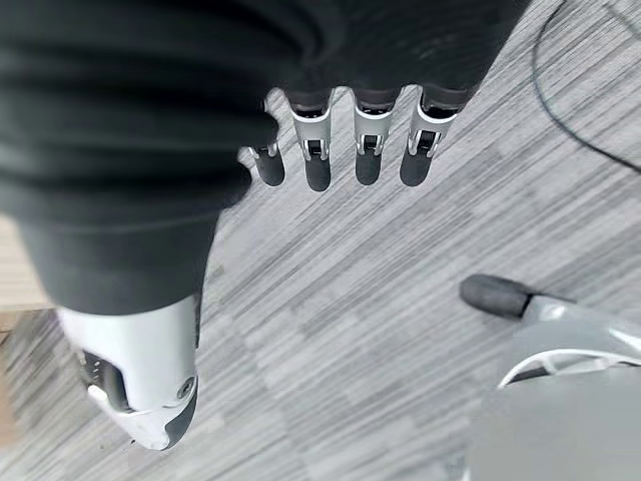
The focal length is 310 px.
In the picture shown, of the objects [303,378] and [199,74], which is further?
[303,378]

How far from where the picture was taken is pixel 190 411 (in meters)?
0.101

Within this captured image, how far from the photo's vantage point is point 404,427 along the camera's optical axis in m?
0.611

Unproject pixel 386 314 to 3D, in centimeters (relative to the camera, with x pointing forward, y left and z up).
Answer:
(62.0, -16.2, -11.4)

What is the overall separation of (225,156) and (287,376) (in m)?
0.715

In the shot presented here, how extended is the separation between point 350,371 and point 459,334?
223mm

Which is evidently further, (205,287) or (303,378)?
(205,287)

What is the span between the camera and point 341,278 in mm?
656

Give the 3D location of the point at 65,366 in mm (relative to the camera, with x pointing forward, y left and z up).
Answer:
(1106, 820, -383)

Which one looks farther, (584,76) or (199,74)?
(584,76)

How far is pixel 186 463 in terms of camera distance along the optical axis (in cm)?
84.9

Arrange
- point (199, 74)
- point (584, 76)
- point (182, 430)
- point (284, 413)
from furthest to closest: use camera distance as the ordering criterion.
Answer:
point (284, 413), point (584, 76), point (182, 430), point (199, 74)

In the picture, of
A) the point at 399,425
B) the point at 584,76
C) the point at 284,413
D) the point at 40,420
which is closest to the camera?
the point at 584,76

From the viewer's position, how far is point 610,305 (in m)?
0.475

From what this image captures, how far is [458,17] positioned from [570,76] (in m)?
0.612

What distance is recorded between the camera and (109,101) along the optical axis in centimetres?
4.3

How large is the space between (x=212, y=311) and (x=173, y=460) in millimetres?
438

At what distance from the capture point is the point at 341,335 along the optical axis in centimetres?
65.9

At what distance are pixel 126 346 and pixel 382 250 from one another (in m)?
0.589

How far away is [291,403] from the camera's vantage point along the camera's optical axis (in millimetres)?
711

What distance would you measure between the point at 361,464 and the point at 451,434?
0.193 meters

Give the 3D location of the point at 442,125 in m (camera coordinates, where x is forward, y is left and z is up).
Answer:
(0.134, -0.058, 0.054)

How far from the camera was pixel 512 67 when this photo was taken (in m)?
0.527
